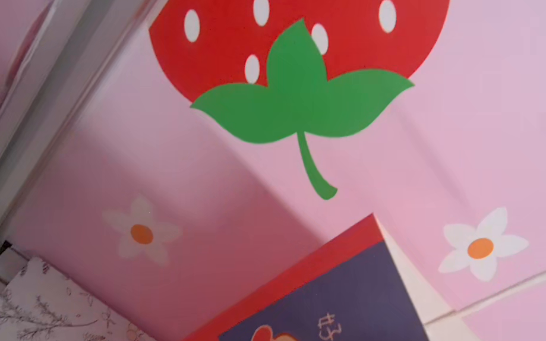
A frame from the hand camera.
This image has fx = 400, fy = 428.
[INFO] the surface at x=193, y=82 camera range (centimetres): 26
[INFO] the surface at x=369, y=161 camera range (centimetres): 27
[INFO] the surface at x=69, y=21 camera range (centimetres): 22
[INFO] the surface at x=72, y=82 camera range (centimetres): 23
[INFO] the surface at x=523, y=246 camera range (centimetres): 28
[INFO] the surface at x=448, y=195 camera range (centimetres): 27
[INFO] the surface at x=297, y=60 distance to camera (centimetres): 25
